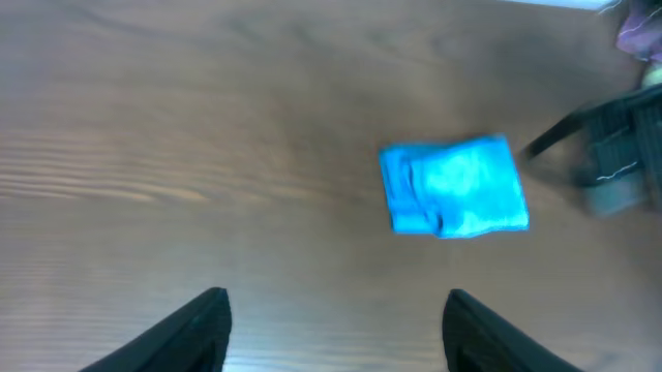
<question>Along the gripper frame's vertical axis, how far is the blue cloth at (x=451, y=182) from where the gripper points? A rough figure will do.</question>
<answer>0.10 m down.</answer>
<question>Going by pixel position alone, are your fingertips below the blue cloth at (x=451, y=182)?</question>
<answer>Yes.</answer>
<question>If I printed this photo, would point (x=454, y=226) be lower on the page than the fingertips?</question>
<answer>No.</answer>
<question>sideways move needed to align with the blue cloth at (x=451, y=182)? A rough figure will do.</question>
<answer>0.14 m to the right.</answer>
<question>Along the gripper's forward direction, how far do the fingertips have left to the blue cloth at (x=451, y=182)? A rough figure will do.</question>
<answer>Around 0.29 m.</answer>
